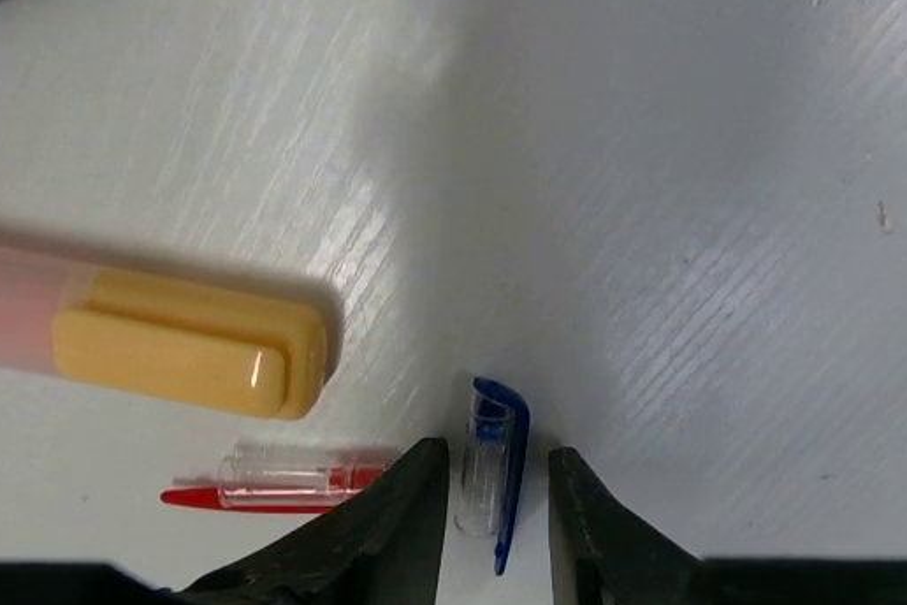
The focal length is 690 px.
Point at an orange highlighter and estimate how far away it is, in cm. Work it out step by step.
Position in the image: (125, 329)
Edge pixels: (126, 389), (148, 275)
Apparent size = sqrt((148 - 126)^2 + (389 - 275)^2) = 116 px
Physical size: about 2.1 cm
Distance = focal length * physical size / apparent size = 690 * 2.1 / 116 = 12.5 cm
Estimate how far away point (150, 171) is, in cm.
12.3
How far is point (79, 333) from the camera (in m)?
0.121
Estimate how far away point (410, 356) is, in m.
0.140
